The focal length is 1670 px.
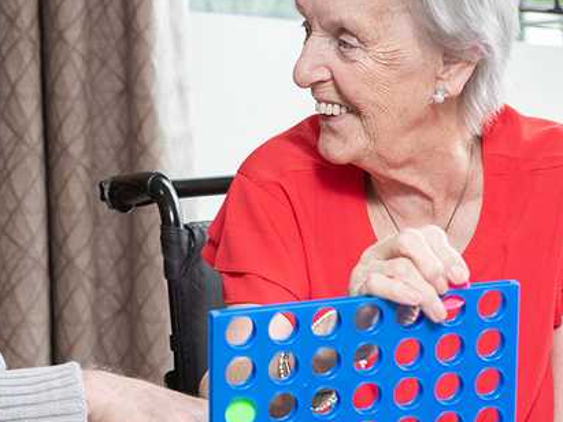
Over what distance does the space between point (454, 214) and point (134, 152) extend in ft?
3.57

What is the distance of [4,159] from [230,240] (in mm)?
1137

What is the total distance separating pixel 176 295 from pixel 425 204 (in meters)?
0.44

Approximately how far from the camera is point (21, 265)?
3.02 m

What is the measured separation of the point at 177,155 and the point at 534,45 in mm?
657

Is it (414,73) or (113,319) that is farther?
(113,319)

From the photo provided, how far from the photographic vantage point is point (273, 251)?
1948 millimetres

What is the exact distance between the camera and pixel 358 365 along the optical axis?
5.06 feet

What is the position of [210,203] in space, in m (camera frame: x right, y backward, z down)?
(-0.14, -3.24, -0.01)

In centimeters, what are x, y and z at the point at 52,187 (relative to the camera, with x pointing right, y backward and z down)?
(-41, -302, -4)

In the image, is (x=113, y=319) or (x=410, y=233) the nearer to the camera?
(x=410, y=233)

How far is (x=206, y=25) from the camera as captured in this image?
10.5 feet

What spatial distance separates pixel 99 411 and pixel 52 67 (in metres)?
1.57

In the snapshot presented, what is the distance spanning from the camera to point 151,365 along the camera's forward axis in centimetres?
306

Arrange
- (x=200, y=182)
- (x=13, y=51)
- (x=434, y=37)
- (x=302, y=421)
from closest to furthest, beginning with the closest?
(x=302, y=421)
(x=434, y=37)
(x=200, y=182)
(x=13, y=51)

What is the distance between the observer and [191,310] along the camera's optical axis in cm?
228

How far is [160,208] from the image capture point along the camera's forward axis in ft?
7.39

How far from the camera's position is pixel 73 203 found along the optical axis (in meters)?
3.00

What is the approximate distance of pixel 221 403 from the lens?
1373mm

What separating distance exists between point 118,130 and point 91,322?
1.17ft

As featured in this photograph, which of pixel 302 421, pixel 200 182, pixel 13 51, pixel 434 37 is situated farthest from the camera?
pixel 13 51

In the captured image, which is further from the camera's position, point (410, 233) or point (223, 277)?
point (223, 277)

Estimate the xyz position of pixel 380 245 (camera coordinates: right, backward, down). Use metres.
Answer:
(0.09, -1.54, 0.03)
